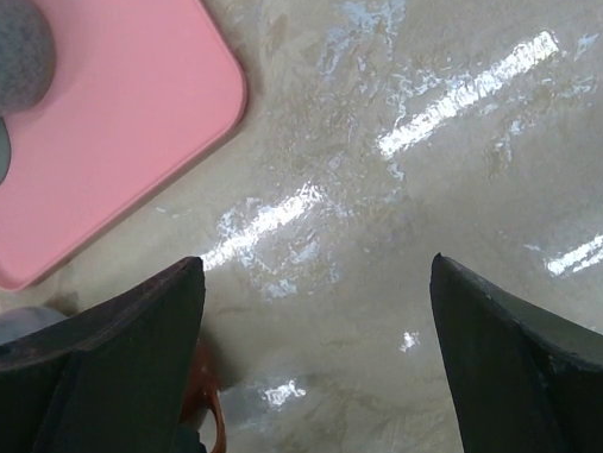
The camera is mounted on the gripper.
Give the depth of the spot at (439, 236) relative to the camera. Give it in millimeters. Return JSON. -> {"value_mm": 285}
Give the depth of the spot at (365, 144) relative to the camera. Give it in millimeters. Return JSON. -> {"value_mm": 292}
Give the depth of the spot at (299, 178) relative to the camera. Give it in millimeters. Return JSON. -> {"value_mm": 312}
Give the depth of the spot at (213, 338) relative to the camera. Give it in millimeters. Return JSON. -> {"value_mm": 360}
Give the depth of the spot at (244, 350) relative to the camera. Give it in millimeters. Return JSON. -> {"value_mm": 351}
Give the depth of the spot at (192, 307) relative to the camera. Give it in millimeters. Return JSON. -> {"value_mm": 138}
